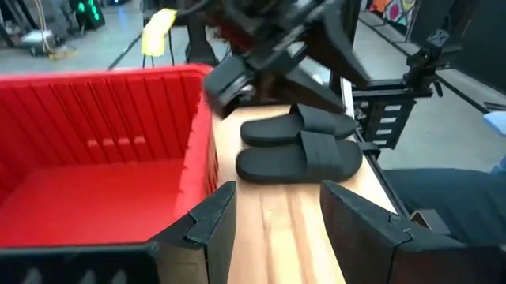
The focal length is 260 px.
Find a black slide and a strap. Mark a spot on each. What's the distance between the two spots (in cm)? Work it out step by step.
Black slide: pixel (273, 131), depth ≈ 57.6 cm
Strap: pixel (324, 158), depth ≈ 47.6 cm
Gap across the image ≈ 10.4 cm
Depth gap = 57.6 − 47.6 = 10.0 cm
Total distance = √(gap across the image² + depth gap²) = √(10.4² + 10.0²) = 14.4 cm
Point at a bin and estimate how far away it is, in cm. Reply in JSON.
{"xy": [115, 212], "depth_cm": 45.1}
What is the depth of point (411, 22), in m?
2.96
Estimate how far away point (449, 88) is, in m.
2.49
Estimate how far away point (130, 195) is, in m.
0.48
